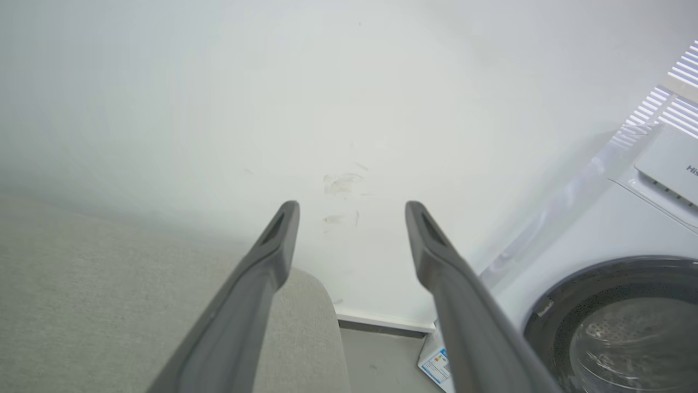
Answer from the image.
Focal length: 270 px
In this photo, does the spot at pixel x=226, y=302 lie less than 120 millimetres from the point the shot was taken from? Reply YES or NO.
YES
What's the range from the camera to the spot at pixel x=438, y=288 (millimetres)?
78 millimetres
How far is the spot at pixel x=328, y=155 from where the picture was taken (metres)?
0.529 metres
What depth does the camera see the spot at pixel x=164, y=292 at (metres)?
0.302 metres
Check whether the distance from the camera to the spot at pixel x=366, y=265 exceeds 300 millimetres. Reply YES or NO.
YES
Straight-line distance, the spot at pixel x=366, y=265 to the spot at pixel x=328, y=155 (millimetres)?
334 millimetres
